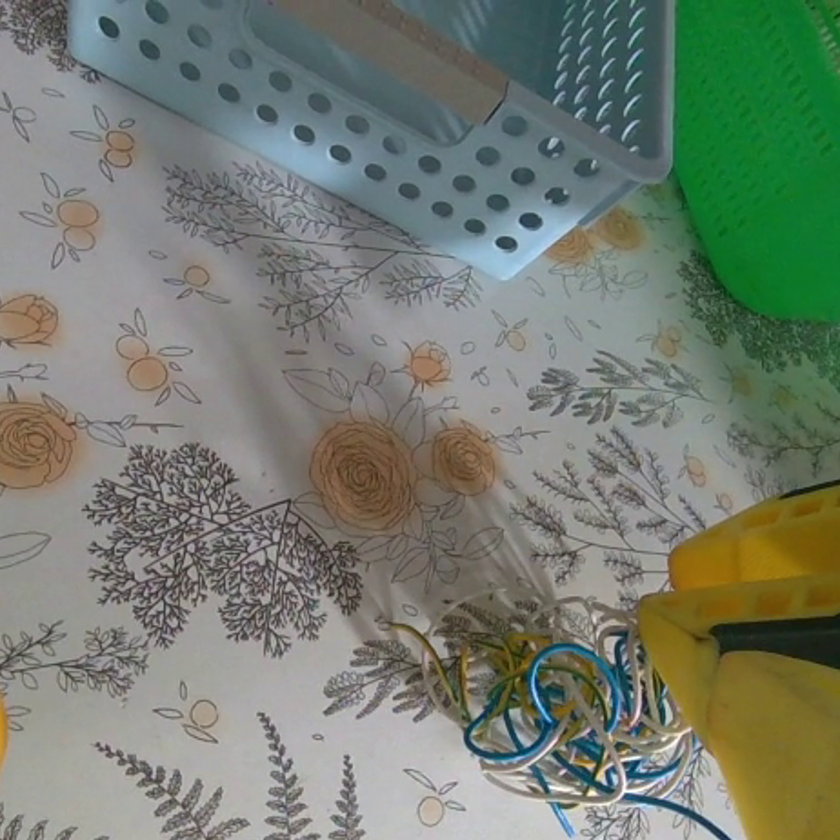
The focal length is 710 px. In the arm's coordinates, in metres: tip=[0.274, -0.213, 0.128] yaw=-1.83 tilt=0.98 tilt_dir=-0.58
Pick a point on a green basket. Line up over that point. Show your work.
Green basket: at (788, 184)
Where the gripper would land: (174, 741)
Gap right in the picture ~ 0.234 m
Gap up in the picture ~ 0.225 m
Picture right, in the arm's axes = (cos(yaw), sin(yaw)) = (cos(-1.83), sin(-1.83)) = (-0.256, -0.967)
Picture up, in the arm's axes = (-sin(yaw), cos(yaw)) = (0.967, -0.256)
Move = gap right * picture right + gap up * picture up = 0.234 * (-0.256, -0.967) + 0.225 * (0.967, -0.256) = (0.158, -0.284) m
Target = tip + move = (0.274, -0.213) + (0.158, -0.284) = (0.432, -0.497) m
Length of the move = sqrt(0.158**2 + (-0.284)**2) = 0.325 m
Lined up to begin with (within 0.02 m)? 0.325 >= 0.02, so no
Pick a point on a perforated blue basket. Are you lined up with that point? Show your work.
Perforated blue basket: at (371, 91)
Where the gripper would land: (174, 741)
Gap right in the picture ~ 0.034 m
Gap up in the picture ~ 0.198 m
Picture right, in the arm's axes = (cos(yaw), sin(yaw)) = (cos(-1.83), sin(-1.83)) = (-0.256, -0.967)
Picture up, in the arm's axes = (-sin(yaw), cos(yaw)) = (0.967, -0.256)
Move = gap right * picture right + gap up * picture up = 0.034 * (-0.256, -0.967) + 0.198 * (0.967, -0.256) = (0.183, -0.084) m
Target = tip + move = (0.274, -0.213) + (0.183, -0.084) = (0.457, -0.297) m
Length of the move = sqrt(0.183**2 + (-0.084)**2) = 0.201 m
Lined up (within 0.02 m)? 0.201 >= 0.02, so no
